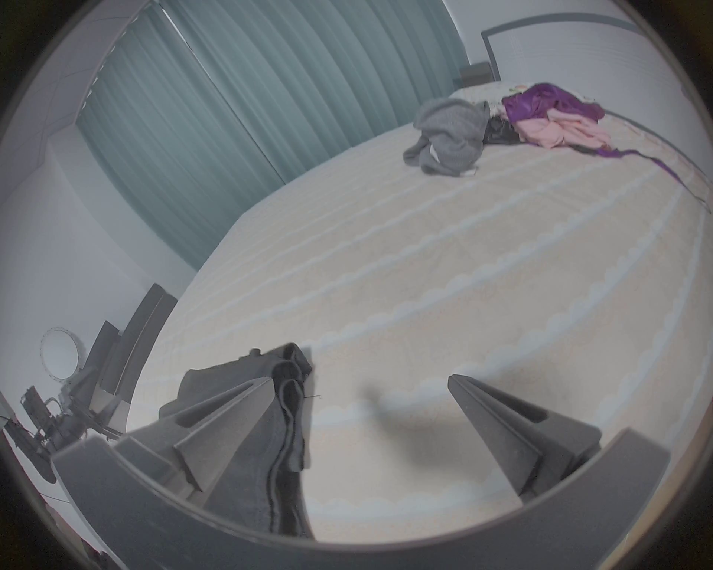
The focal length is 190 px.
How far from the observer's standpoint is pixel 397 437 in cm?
11.4

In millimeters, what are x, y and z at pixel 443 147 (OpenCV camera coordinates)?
(149, -233, 267)

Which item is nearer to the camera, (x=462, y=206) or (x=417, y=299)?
(x=417, y=299)

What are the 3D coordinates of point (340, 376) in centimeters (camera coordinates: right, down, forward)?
(-1.4, 8.3, 16.5)

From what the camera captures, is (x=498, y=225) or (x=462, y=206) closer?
(x=498, y=225)

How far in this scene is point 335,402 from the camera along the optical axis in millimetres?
151

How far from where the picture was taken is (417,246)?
223mm

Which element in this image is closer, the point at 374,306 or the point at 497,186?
the point at 374,306

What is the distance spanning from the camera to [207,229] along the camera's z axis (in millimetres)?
1566

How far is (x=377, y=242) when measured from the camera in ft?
0.861

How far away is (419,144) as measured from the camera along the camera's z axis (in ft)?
1.244

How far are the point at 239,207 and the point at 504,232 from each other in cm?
187.0

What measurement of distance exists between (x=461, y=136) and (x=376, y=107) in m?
1.251

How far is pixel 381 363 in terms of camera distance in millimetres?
157

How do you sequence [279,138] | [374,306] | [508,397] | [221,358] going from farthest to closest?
[279,138] > [221,358] > [374,306] > [508,397]

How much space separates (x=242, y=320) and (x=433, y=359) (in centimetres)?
29.9

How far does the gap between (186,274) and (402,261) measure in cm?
257.3

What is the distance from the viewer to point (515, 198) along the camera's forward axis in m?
0.195

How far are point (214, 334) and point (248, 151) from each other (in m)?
1.504

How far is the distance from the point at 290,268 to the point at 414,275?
8.71 inches

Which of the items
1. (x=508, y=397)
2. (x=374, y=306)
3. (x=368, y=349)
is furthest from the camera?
(x=374, y=306)

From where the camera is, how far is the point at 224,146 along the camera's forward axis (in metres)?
1.098

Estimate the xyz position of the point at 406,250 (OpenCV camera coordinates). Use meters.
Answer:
(0.060, -0.042, 0.227)
